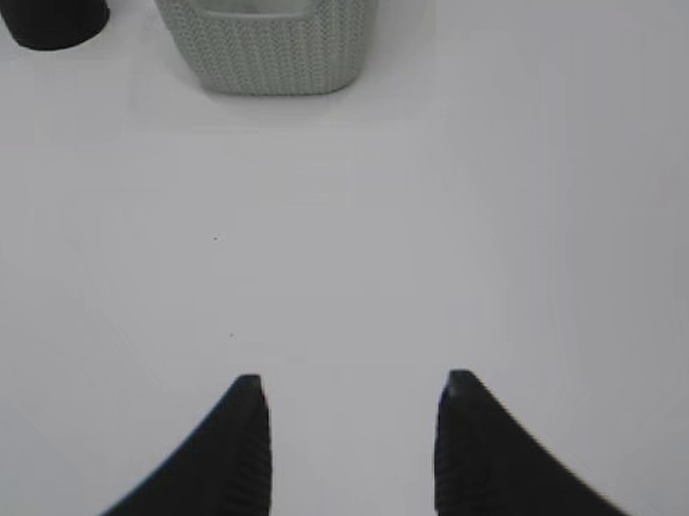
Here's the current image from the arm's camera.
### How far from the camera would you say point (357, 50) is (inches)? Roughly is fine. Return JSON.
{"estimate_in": 19}

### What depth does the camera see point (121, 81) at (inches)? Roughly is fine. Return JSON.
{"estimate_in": 20}

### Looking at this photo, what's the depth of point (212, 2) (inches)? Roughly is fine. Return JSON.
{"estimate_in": 17}

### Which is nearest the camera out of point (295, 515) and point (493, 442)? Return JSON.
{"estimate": "point (493, 442)"}

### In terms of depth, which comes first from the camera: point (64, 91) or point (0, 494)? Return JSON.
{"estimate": "point (0, 494)"}

